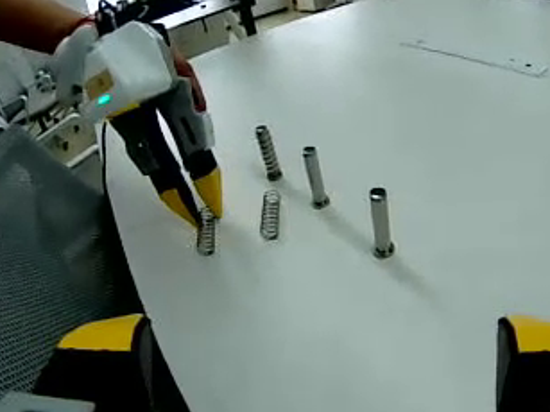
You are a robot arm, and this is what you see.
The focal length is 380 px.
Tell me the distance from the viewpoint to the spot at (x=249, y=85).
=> Roughly 647 mm
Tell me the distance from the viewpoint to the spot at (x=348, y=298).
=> Roughly 259 mm
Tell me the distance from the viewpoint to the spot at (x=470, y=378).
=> Roughly 185 mm
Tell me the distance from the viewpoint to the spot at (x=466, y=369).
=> Roughly 191 mm
